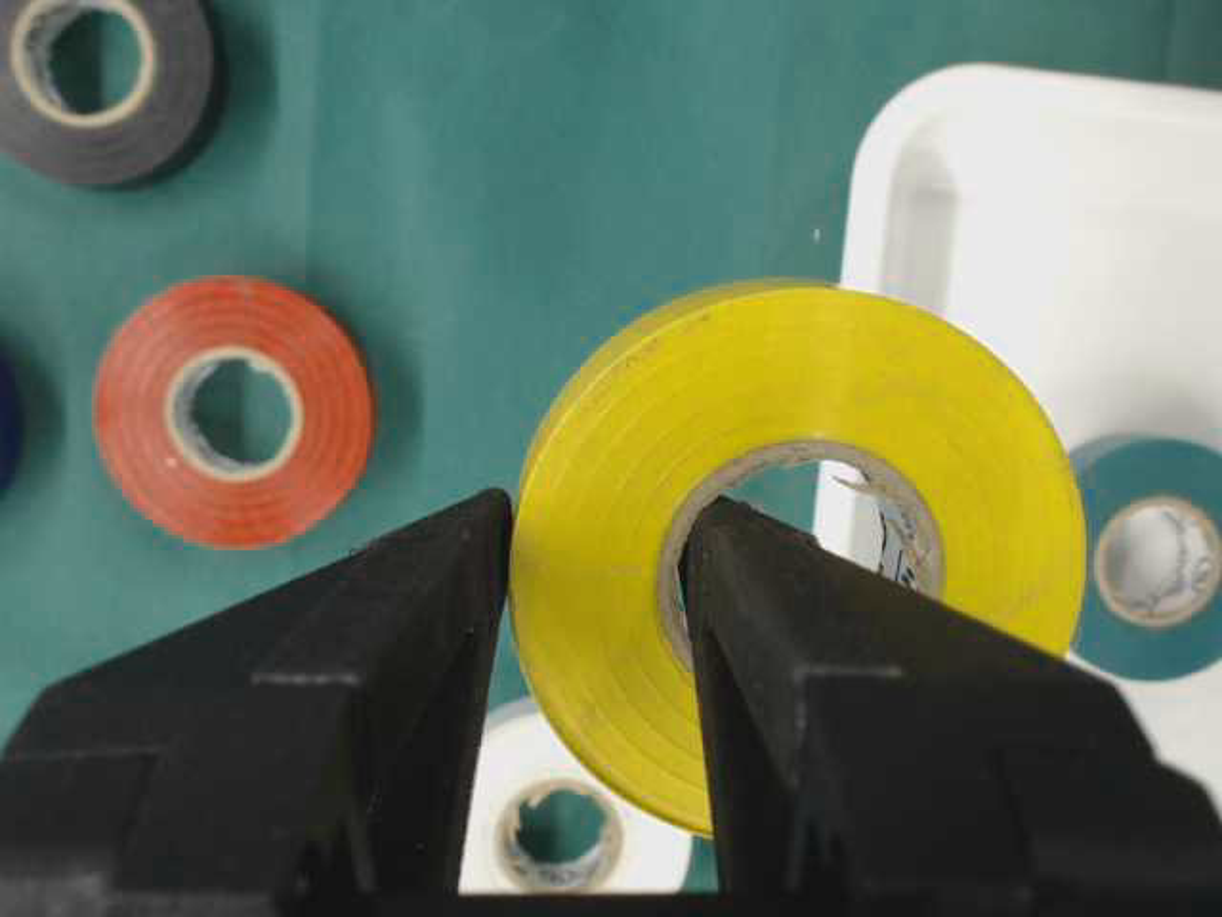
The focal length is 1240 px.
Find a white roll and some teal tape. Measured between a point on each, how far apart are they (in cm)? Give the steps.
White roll: pixel (642, 854), depth ≈ 35.7 cm
Teal tape: pixel (1131, 635), depth ≈ 35.2 cm
Offset across the image ≈ 15.3 cm
Depth offset = 35.7 - 35.2 = 0.5 cm
Distance = √(offset across the image² + depth offset²) = √(15.3² + 0.5²) = 15.3 cm
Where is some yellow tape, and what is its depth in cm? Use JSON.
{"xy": [736, 371], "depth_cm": 14.4}
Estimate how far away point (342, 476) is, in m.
0.335
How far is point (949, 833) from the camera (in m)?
0.077
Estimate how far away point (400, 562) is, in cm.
11.8
